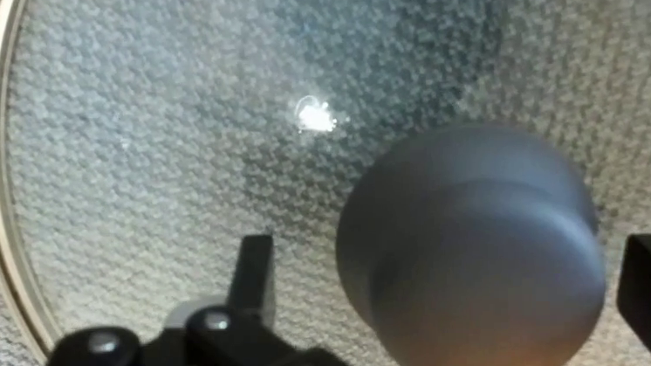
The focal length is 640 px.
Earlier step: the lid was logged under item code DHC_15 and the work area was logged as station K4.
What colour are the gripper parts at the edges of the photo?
The gripper parts are black.

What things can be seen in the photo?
A glass lid with a knob, textured fabric or carpet, and gripper parts.

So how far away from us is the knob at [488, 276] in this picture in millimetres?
135 mm.

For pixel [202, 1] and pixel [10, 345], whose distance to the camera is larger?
Pixel [10, 345].

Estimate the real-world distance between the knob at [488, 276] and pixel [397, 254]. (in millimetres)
20 mm.

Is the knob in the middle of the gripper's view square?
No, the knob is round.

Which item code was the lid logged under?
The lid was logged under item code DHC_15.

